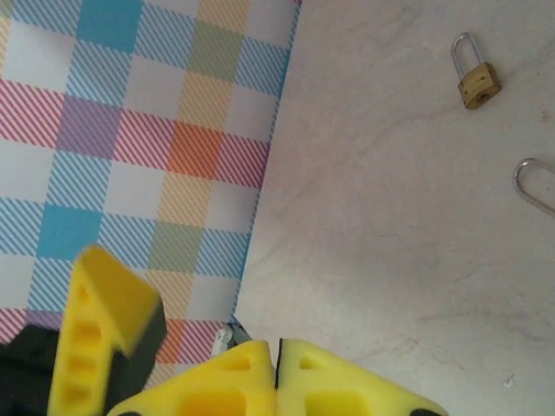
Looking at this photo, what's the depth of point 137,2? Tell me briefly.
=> The camera is 67.9 cm from point 137,2.
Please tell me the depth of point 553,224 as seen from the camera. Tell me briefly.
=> It's roughly 29.0 cm from the lens.
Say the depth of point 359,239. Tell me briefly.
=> About 48.1 cm from the camera.
